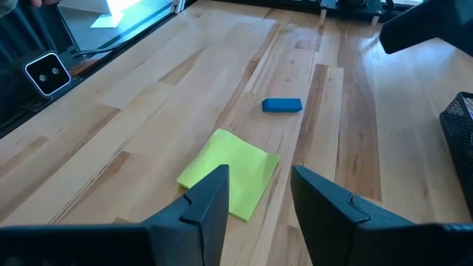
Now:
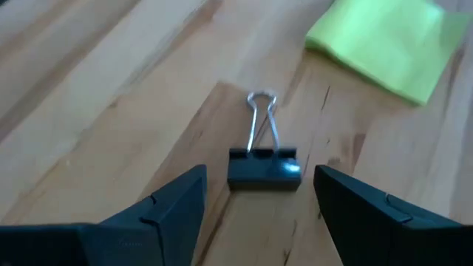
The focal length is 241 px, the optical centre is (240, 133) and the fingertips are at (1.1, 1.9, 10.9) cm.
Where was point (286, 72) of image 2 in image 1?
[163, 206]
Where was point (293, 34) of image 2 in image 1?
[168, 180]
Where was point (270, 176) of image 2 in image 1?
out of view
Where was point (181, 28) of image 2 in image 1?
[95, 178]
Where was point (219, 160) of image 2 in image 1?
out of view
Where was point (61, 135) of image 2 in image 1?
out of view
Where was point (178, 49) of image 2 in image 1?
[90, 195]
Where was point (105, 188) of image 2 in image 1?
out of view
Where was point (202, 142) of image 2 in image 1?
out of view
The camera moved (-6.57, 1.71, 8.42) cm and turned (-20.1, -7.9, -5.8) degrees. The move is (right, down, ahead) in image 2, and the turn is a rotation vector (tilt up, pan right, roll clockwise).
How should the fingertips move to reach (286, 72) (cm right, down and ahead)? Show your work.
Match in image 1: (163, 206)
Lens distortion: small
Without the rotation = (163, 206) rotated by (20.1, 7.9, 5.8) degrees = (198, 112)
Parallax in x = 198 - 286 = -88 px
Pixels from centre = 198 - 240 = -42 px
Depth = (focal length · move right - pixels from centre · move ahead) / parallax = (241 · (-6.57) - (-42) · 8.42) / (-88) = (-1583.37 - (-353.64)) / (-88) = -1229.73 / (-88) = 14.0 cm
Right of the camera = (x - centre x) · depth / focal length = (286 - 240) · 14.0 / 241 = 2.7 cm
Down from the camera = (y - centre y) · depth / focal length = (72 - 133) · 14.0 / 241 = -3.5 cm
From the fingertips = (right, down, depth) - fingertips = (2.7, -3.5, 14.0) - (1.1, 1.9, 10.9) = (1.6, -5.4, 3.1) cm
Between the fingers? no
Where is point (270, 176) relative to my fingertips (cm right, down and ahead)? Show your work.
Match in image 1: out of view, so can't triangulate
Depth by eye ≈ 10.9 cm
Right of the camera = (x - centre x) · depth / focal length = (270 - 240) · 10.9 / 241 = 1.4 cm
Down from the camera = (y - centre y) · depth / focal length = (176 - 133) · 10.9 / 241 = 1.9 cm
From the fingertips = (right, down, depth) - fingertips = (1.4, 1.9, 10.9) - (1.1, 1.9, 10.9) = (0.3, 0.0, 0.0) cm
Between the fingers? yes
